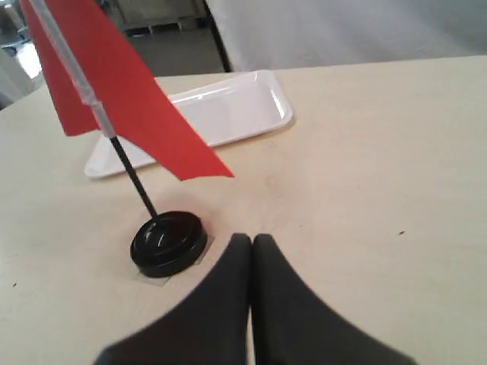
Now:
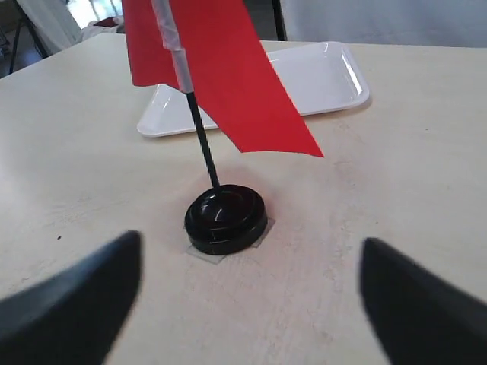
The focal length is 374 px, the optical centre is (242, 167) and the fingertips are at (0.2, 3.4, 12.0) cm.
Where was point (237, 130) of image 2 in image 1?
[170, 163]
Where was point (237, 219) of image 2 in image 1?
[177, 241]
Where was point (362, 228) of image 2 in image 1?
[289, 232]
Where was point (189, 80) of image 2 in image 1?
[110, 128]
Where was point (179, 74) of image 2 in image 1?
[101, 124]
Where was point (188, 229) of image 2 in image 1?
[134, 258]
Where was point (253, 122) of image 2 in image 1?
[178, 153]
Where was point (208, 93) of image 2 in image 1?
[136, 134]
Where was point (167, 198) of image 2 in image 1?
[114, 232]
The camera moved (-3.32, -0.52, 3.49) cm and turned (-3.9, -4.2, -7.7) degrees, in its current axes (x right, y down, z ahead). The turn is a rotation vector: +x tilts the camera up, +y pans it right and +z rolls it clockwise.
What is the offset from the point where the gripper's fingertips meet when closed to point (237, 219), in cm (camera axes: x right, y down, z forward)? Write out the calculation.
In image 1: (177, 241)
Lens distortion: small
Without the rotation = (177, 241) rotated by (3.9, 4.2, 7.7) degrees = (198, 207)
Disparity in x = 198 − 237 = -39 px
Pixels from centre = 198 − 242 = -44 px
Depth = (focal length × move right − pixels from centre × move ahead) ÷ disparity = (374 × (-3.32) − (-44) × 3.49) ÷ (-39) = (-1241.68 − (-153.56)) ÷ (-39) = -1088.12 ÷ (-39) = 27.9 cm
Right of the camera = (x − centre x) × depth ÷ focal length = (237 − 242) × 27.9 ÷ 374 = -0.4 cm
Down from the camera = (y − centre y) × depth ÷ focal length = (219 − 167) × 27.9 ÷ 374 = 3.9 cm
From the fingertips = (right, down, depth) − fingertips = (-0.4, 3.9, 27.9) − (0.2, 3.4, 12.0) = (-0.6, 0.5, 15.9) cm
Is that point where the fingertips would close? no
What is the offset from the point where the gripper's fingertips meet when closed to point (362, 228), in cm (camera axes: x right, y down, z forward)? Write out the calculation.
In image 1: (289, 232)
Lens distortion: small
Without the rotation = (289, 232) rotated by (3.9, 4.2, 7.7) degrees = (309, 214)
Disparity in x = 309 − 362 = -53 px
Pixels from centre = 309 − 242 = 67 px
Depth = (focal length × move right − pixels from centre × move ahead) ÷ disparity = (374 × (-3.32) − 67 × 3.49) ÷ (-53) = (-1241.68 − 233.83) ÷ (-53) = -1475.51 ÷ (-53) = 27.8 cm
Right of the camera = (x − centre x) × depth ÷ focal length = (362 − 242) × 27.8 ÷ 374 = 8.9 cm
Down from the camera = (y − centre y) × depth ÷ focal length = (228 − 167) × 27.8 ÷ 374 = 4.5 cm
From the fingertips = (right, down, depth) − fingertips = (8.9, 4.5, 27.8) − (0.2, 3.4, 12.0) = (8.7, 1.1, 15.8) cm
Is that point where the fingertips would close? no
